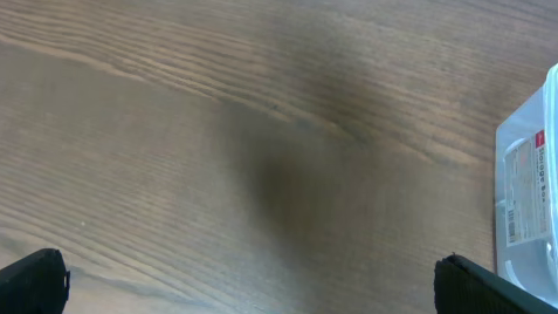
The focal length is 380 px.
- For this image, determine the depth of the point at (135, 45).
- 16.0 in
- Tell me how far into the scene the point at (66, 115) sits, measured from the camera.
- 14.7 in
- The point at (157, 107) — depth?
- 14.9 in
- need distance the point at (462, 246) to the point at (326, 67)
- 8.3 in
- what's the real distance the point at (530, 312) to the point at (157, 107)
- 14.2 in
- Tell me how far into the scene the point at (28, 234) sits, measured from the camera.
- 13.0 in
